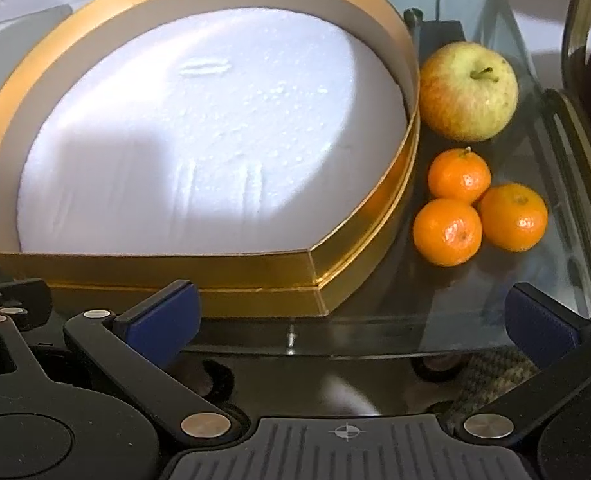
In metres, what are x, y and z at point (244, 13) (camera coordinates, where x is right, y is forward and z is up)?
(-0.059, 0.463, 0.235)

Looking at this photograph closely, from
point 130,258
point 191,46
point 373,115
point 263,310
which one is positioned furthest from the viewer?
point 191,46

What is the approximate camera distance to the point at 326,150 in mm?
365

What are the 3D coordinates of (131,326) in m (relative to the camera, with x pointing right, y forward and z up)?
(-0.036, 0.101, -0.019)

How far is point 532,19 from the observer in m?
0.549

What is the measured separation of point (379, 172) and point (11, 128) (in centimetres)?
34.1

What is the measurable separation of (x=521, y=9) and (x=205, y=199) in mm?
500

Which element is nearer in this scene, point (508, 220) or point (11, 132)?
point (508, 220)

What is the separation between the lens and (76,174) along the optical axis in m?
0.397

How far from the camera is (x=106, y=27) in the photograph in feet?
1.460

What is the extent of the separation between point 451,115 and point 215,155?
7.36 inches

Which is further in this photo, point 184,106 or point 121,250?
point 184,106

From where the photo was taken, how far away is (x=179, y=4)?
0.459m

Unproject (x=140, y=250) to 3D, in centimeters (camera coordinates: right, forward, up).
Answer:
(-11.6, 34.8, -1.0)

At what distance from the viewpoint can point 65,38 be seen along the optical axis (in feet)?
1.373

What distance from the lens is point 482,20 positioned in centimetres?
49.1

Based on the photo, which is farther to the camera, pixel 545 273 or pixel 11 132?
pixel 11 132

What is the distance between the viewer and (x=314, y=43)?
1.392 ft

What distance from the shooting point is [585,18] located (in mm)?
421

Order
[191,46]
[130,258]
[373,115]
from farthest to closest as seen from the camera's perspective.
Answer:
[191,46], [373,115], [130,258]

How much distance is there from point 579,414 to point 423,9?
54.6 cm

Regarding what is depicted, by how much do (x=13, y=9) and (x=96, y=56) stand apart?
31.7 centimetres

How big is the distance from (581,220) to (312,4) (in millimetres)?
325
